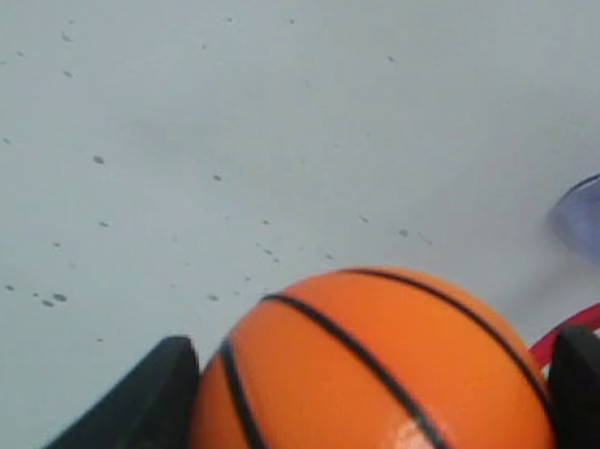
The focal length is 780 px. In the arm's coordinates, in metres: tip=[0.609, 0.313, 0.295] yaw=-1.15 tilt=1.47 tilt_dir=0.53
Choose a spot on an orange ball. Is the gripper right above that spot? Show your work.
Orange ball: pixel (374, 437)
Spot straight below the gripper: (380, 399)
Offset right in the picture ≈ 0.007 m
Offset up in the picture ≈ -0.018 m
Picture right, in the arm's axes = (cos(yaw), sin(yaw)) = (cos(-1.15), sin(-1.15)) = (0.408, -0.913)
Picture up, in the arm's axes = (-sin(yaw), cos(yaw)) = (0.913, 0.408)
Move = offset right × picture right + offset up × picture up = 0.007 × (0.408, -0.913) + (-0.018) × (0.913, 0.408) = (-0.014, -0.014) m
New position = tip + move = (0.609, 0.313) + (-0.014, -0.014) = (0.595, 0.299) m
Length of the move = √((-0.014)² + (-0.014)²) = 0.01980 m
Lined up (within 0.02 m)? 0.01980 < 0.02, so yes
